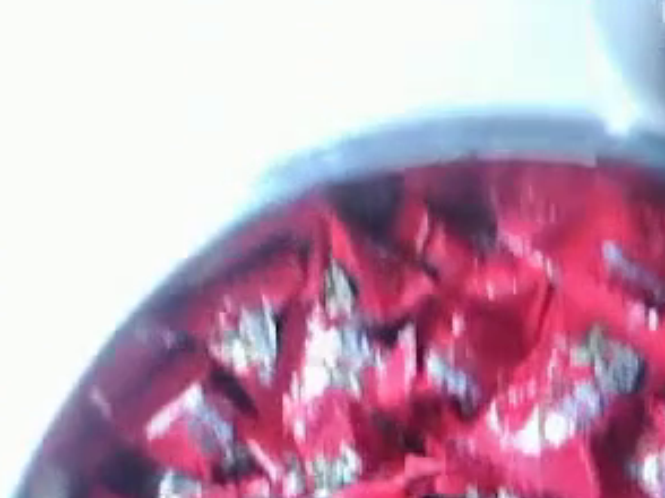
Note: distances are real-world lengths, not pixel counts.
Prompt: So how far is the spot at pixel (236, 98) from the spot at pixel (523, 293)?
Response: Approx. 9.1 cm

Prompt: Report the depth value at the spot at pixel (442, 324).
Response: Approx. 23.1 cm

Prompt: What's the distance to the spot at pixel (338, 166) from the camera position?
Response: Approx. 23.4 cm

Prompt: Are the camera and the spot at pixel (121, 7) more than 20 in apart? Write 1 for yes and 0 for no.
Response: 0

